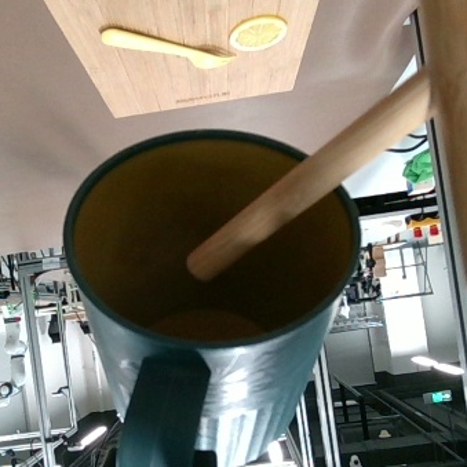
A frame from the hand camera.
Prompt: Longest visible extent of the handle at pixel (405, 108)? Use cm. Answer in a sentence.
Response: In the real world, the longest dimension of the handle at pixel (405, 108) is about 7.6 centimetres.

